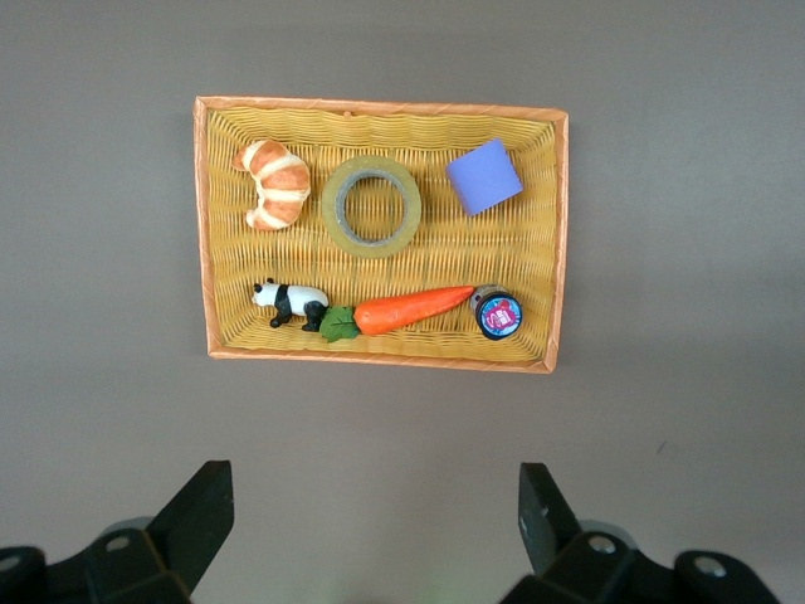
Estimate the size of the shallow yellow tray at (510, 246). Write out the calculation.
True size ~ 39.9 cm
Edge pixels: (198, 227), (565, 240)
Apparent size = sqrt((565 - 198)**2 + (240 - 227)**2) = 367 px
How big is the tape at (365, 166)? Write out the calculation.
True size ~ 11.3 cm
Edge pixels: (371, 156), (371, 258)
Apparent size = 258 - 156 = 102 px
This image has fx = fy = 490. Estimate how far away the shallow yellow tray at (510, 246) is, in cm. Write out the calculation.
Distance = focal length * true size / apparent size = 490 * 39.9 / 367 = 53.3 cm
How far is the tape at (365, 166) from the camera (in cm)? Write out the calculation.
Distance = focal length * true size / apparent size = 490 * 11.3 / 102 = 54.3 cm
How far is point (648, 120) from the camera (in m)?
0.560
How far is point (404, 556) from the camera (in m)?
0.657
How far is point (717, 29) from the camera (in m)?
0.543
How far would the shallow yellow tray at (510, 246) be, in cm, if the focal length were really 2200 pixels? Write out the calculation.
Distance = focal length * true size / apparent size = 2200 * 39.9 / 367 = 239.2 cm
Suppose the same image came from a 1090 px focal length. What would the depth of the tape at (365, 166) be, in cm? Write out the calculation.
Distance = focal length * true size / apparent size = 1090 * 11.3 / 102 = 120.8 cm
